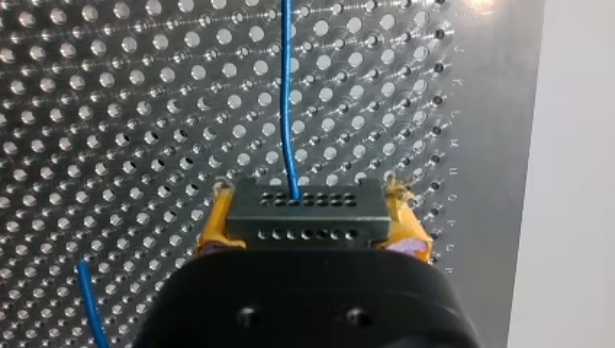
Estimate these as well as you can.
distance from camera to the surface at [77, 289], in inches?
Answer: 13.7
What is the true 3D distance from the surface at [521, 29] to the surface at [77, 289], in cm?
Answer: 37.0
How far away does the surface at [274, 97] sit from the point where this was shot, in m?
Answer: 0.284
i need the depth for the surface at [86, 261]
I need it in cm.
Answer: 33.8
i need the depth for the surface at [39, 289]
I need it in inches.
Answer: 13.8
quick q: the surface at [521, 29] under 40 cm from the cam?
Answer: Yes.
